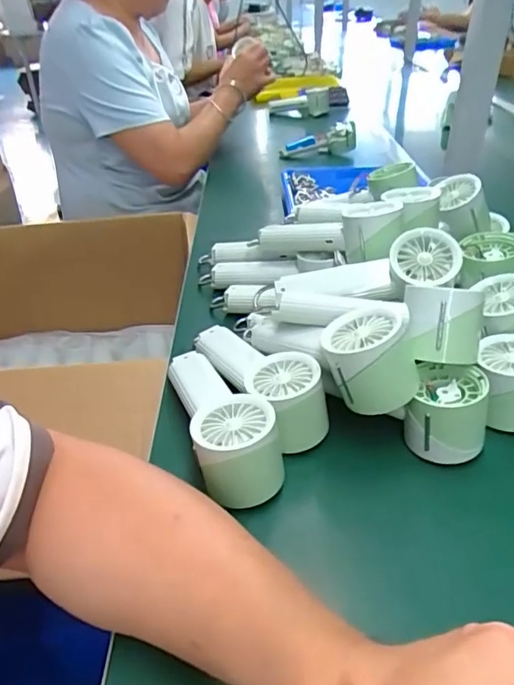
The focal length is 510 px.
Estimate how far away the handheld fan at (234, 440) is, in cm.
43.2
